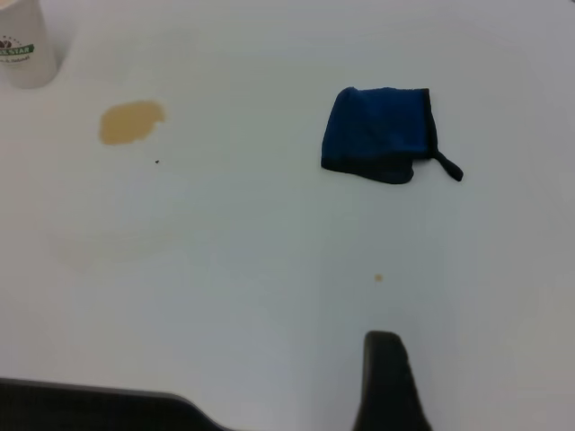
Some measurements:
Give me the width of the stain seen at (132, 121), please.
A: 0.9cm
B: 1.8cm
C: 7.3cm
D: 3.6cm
C
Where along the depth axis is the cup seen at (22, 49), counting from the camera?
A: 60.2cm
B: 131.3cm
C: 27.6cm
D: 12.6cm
A
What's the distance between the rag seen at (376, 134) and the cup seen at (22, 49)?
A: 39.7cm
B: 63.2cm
A
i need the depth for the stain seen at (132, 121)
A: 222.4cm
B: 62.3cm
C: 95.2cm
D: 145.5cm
B
